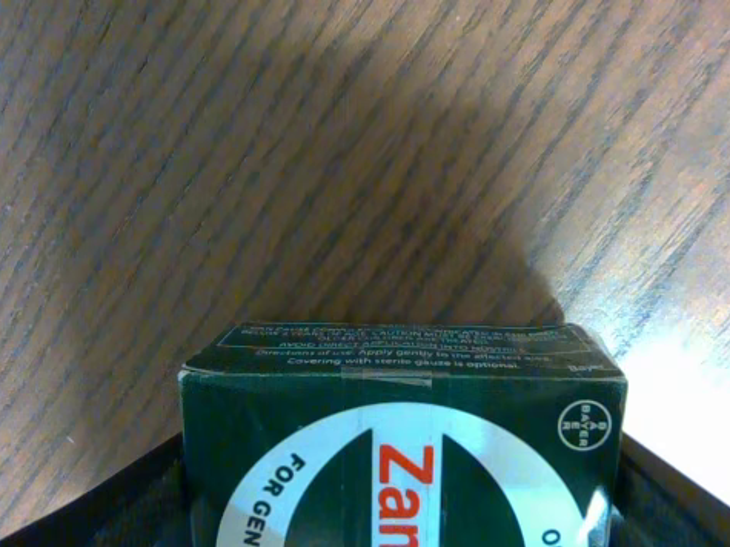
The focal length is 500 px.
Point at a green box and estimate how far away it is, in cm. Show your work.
Pixel: (388, 438)
Opposite edges: (185, 437), (620, 437)
Span in pixels = 620 - 185 = 435 px
Physical span ≈ 6.0 cm
Depth = focal length × physical span / span in pixels = 500 × 6.0 / 435 = 6.9 cm
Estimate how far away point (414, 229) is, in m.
0.09
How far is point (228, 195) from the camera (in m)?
0.09
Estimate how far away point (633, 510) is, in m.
0.07
